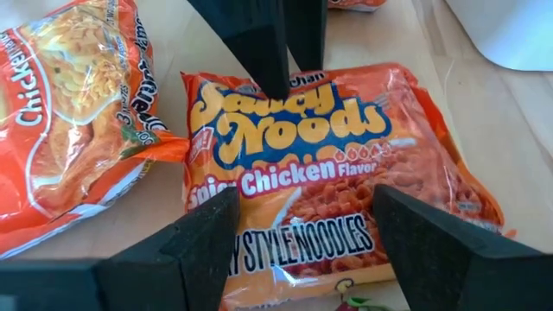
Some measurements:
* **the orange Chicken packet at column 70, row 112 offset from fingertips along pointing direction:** 2 centimetres.
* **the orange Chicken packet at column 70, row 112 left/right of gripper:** Left.
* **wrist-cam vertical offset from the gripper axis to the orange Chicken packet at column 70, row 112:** Up by 3 centimetres.
